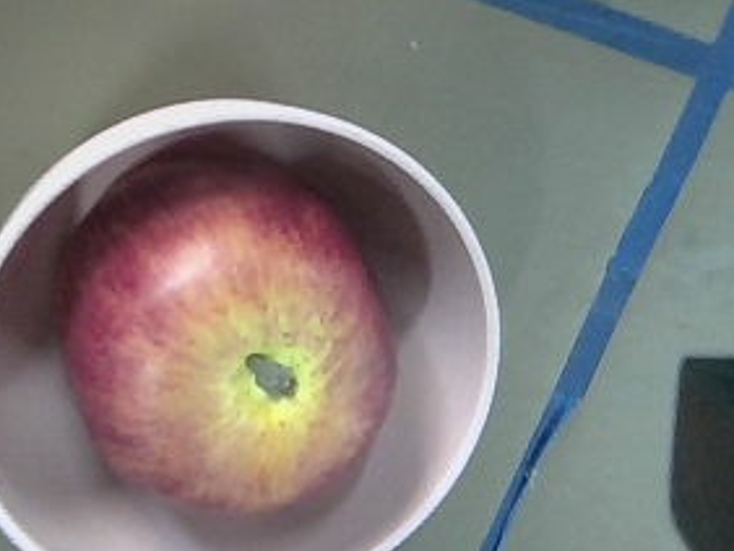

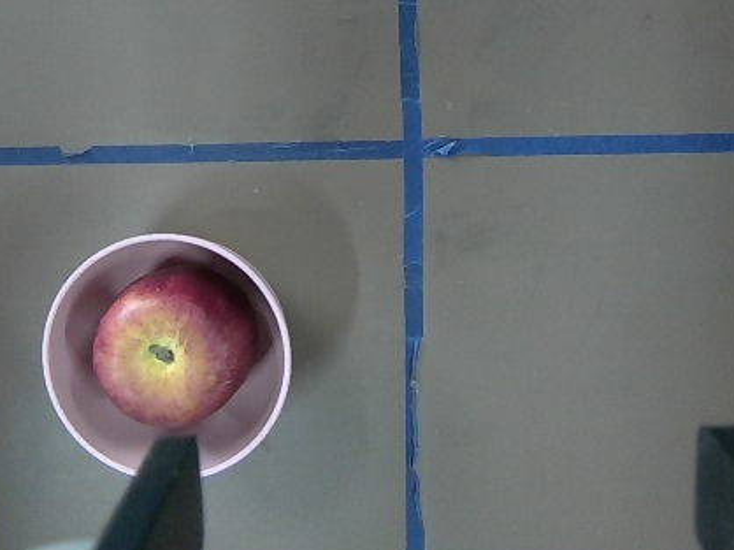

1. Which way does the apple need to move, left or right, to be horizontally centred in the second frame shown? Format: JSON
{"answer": "right"}
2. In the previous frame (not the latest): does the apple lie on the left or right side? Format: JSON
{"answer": "left"}
